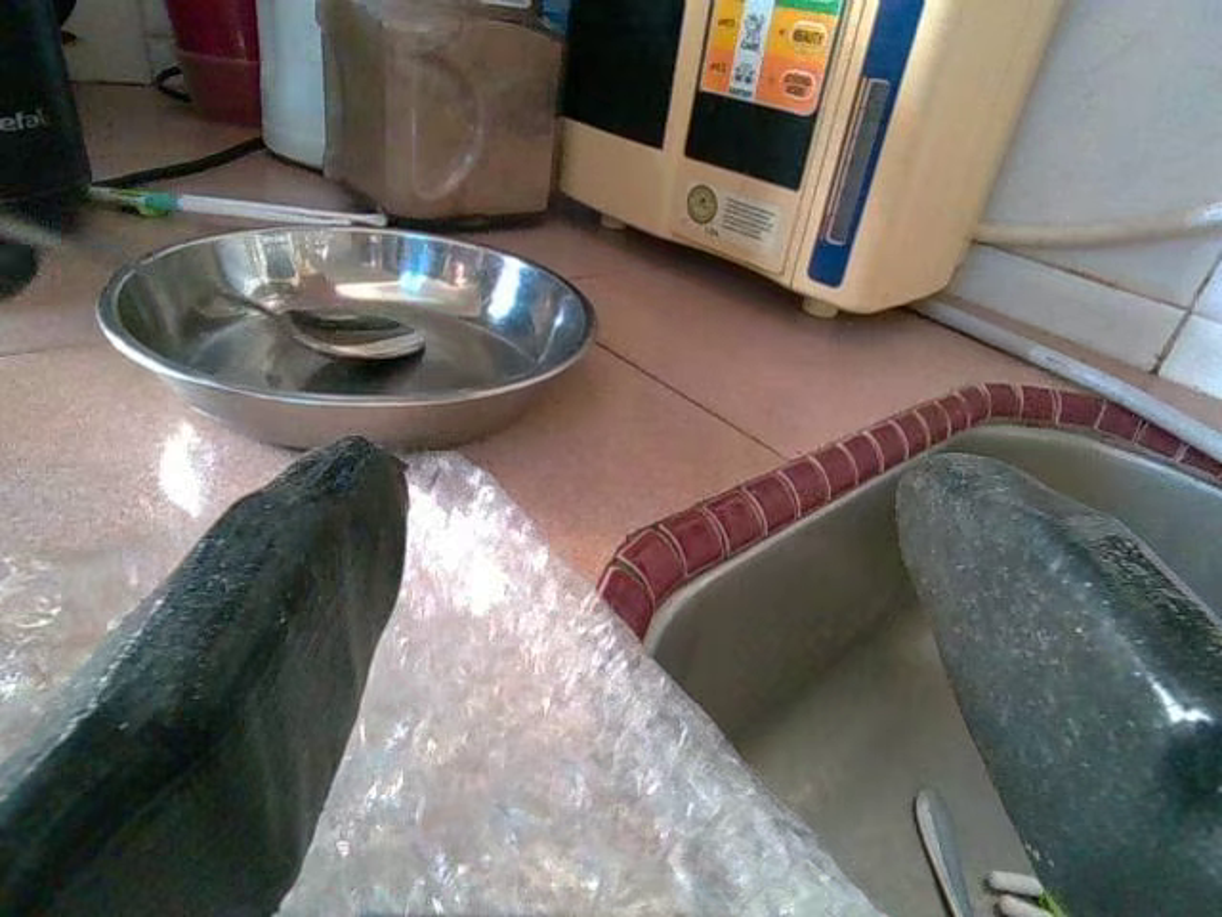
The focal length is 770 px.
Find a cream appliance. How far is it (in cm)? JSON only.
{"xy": [816, 142], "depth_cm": 33.8}
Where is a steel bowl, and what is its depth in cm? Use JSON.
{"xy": [503, 323], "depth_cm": 30.4}
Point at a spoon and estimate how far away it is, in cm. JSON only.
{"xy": [340, 335], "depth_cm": 28.4}
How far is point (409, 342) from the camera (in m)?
0.28
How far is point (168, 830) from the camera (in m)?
0.05
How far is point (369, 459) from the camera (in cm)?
8.8
